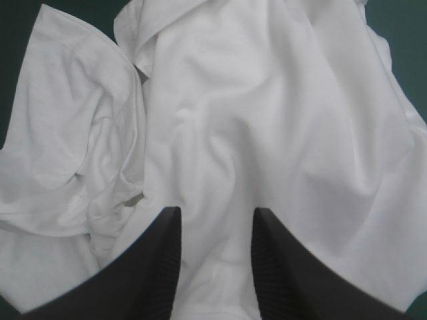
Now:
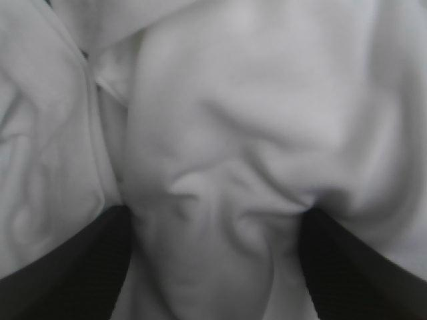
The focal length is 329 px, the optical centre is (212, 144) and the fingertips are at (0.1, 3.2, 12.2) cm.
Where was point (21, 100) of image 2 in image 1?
[105, 96]
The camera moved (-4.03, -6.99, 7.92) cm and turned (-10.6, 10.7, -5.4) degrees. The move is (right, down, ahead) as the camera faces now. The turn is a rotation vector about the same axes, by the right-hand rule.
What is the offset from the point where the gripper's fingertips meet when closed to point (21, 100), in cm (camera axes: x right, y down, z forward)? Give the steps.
In image 1: (105, 96)
Lens distortion: small
Corrected for the turn = (105, 96) rotated by (10.6, -10.7, 5.4) degrees = (33, 9)
Disparity in y = 9 - 100 = -91 px
Pixels from centre = 9 - 144 = -135 px
Depth = (focal length * move down - pixels from centre * move ahead) / disparity = (329 * (-6.99) - (-135) * 7.92) / (-91) = (-2299.71 - (-1069.2)) / (-91) = -1230.51 / (-91) = 13.5 cm
Right of the camera = (x - centre x) * depth / focal length = (21 - 212) * 13.5 / 329 = -7.8 cm
Down from the camera = (y - centre y) * depth / focal length = (100 - 144) * 13.5 / 329 = -1.8 cm
From the fingertips = (right, down, depth) - fingertips = (-7.8, -1.8, 13.5) - (0.1, 3.2, 12.2) = (-7.9, -5.0, 1.3) cm
If I closed now, would that point be between the fingertips? no
